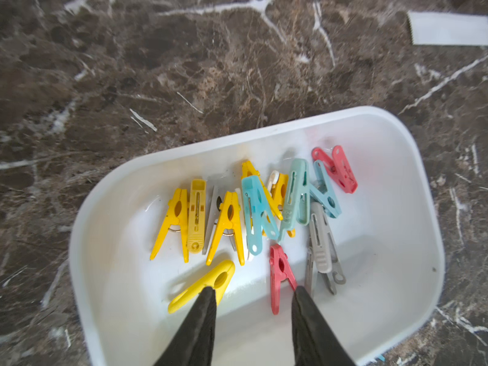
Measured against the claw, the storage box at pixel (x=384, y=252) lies right.
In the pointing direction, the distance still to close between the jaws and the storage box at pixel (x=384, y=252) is four inches.
